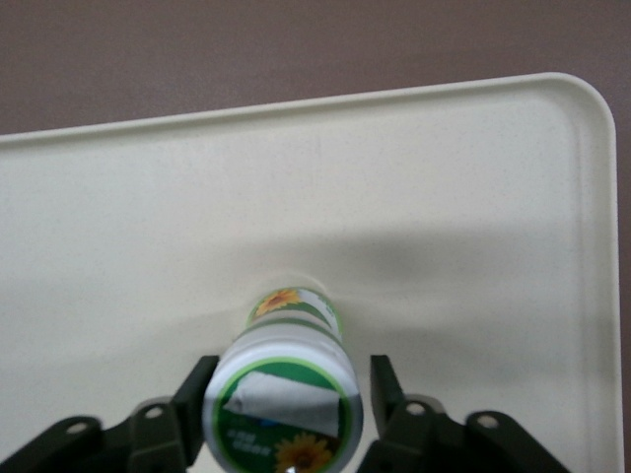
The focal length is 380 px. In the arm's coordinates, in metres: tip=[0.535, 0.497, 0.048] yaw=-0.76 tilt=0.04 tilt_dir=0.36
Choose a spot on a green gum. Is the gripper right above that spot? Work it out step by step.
Green gum: pixel (283, 404)
Spot straight below the gripper: (296, 367)
Error right in the picture ≈ -0.003 m
Error up in the picture ≈ 0.001 m
Picture right, in the arm's axes = (cos(yaw), sin(yaw)) = (cos(-0.76), sin(-0.76)) = (0.725, -0.689)
Picture up, in the arm's axes = (-sin(yaw), cos(yaw)) = (0.689, 0.725)
Move = error right * picture right + error up * picture up = -0.003 * (0.725, -0.689) + 0.001 * (0.689, 0.725) = (-0.001, 0.003) m
Target = tip + move = (0.535, 0.497) + (-0.001, 0.003) = (0.534, 0.500) m
Length of the move = sqrt((-0.001)^2 + 0.003^2) = 0.003 m
Lined up (within 0.02 m)? 0.003 < 0.02, so yes
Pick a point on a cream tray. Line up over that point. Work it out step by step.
Cream tray: pixel (443, 197)
Spot straight below the gripper: (296, 367)
Error right in the picture ≈ 0.077 m
Error up in the picture ≈ 0.069 m
Picture right, in the arm's axes = (cos(yaw), sin(yaw)) = (cos(-0.76), sin(-0.76)) = (0.725, -0.689)
Picture up, in the arm's axes = (-sin(yaw), cos(yaw)) = (0.689, 0.725)
Move = error right * picture right + error up * picture up = 0.077 * (0.725, -0.689) + 0.069 * (0.689, 0.725) = (0.103, -0.003) m
Target = tip + move = (0.535, 0.497) + (0.103, -0.003) = (0.638, 0.494) m
Length of the move = sqrt(0.103^2 + (-0.003)^2) = 0.103 m
Lined up before the move (within 0.02 m)? 0.103 >= 0.02, so no
